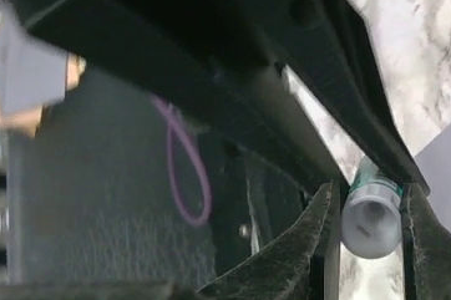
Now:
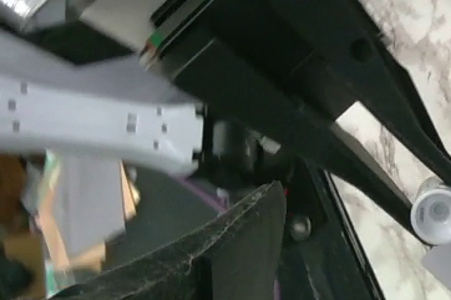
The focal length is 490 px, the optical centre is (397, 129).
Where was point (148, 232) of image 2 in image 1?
[90, 105]
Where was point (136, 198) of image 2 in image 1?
[81, 70]
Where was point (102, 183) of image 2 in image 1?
hidden
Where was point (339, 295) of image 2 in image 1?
[275, 217]
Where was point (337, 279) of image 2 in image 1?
[275, 201]
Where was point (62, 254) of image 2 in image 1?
out of view
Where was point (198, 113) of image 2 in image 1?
out of view
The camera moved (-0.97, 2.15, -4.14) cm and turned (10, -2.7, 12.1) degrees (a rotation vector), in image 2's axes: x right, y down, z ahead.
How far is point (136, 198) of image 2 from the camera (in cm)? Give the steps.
In image 1: (81, 70)
Lens distortion: too large to triangulate
Depth: about 76.9 cm
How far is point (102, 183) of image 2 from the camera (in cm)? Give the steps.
In image 1: hidden, so can't triangulate
Depth: about 79.0 cm
